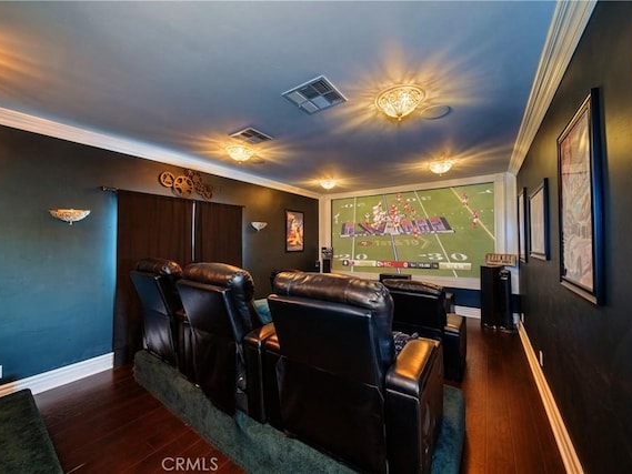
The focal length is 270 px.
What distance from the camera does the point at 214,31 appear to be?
5.03 ft

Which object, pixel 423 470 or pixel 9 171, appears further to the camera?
pixel 9 171

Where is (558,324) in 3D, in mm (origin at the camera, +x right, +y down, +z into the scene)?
(1766, 642, 2044)

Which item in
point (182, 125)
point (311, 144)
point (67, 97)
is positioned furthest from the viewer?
point (311, 144)

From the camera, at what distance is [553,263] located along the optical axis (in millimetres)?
2131

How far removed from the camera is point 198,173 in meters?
4.01

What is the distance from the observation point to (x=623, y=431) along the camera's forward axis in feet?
3.66

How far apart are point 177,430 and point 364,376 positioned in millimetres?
1714

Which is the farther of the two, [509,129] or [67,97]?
[509,129]

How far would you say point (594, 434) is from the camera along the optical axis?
4.56 feet

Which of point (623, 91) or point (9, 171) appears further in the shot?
point (9, 171)

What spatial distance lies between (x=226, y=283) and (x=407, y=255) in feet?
15.6

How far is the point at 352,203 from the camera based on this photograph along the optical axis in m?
6.52

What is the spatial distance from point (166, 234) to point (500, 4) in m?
3.81

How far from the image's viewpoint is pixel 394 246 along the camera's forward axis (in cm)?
590

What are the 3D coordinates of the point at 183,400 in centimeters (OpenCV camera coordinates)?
(-107, 131, 213)

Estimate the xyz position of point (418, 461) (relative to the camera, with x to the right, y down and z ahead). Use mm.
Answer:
(432, 958, 1169)

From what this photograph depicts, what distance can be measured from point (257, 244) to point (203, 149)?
7.04 ft

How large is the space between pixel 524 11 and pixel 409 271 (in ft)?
15.5

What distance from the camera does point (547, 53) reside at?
1.78 m

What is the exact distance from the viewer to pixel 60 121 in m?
2.59

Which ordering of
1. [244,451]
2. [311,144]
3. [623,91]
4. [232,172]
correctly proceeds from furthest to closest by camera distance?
[232,172], [311,144], [244,451], [623,91]

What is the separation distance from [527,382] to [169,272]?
3496mm
